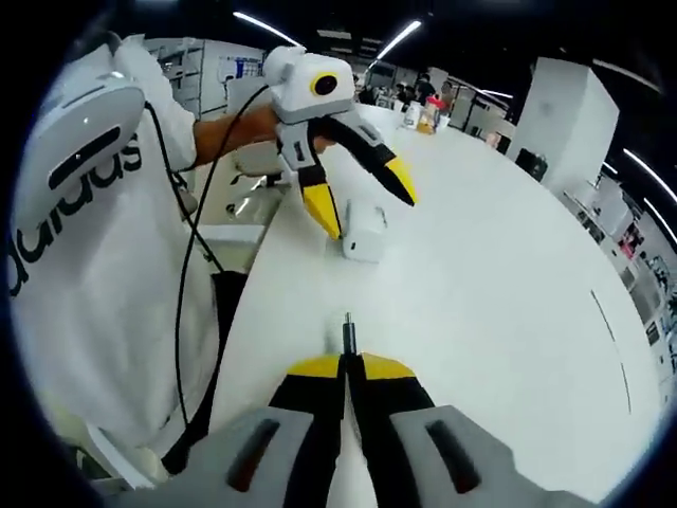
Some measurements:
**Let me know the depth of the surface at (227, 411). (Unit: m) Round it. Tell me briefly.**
Roughly 0.09 m from the viewpoint.

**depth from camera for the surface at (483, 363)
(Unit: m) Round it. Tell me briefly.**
Its depth is about 0.14 m.

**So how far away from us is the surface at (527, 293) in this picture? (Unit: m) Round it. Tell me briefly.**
It's 0.20 m away.

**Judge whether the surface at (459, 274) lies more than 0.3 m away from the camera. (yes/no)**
No

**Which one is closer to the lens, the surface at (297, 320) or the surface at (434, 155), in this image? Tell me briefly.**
I'd say the surface at (297, 320).

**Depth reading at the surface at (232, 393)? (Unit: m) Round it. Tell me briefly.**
Depth: 0.10 m.

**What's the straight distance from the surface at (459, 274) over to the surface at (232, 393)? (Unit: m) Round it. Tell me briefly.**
My estimate is 0.21 m.

